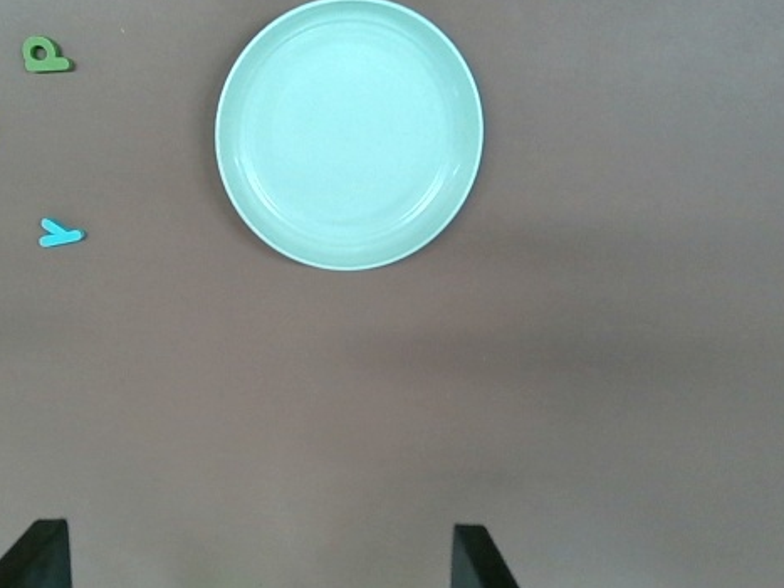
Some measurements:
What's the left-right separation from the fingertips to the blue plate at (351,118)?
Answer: Right 0.046 m.
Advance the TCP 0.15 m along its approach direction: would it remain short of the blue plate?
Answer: Yes.
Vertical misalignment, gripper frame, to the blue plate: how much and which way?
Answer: Up 0.160 m.
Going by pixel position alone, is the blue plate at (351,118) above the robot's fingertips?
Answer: Yes.
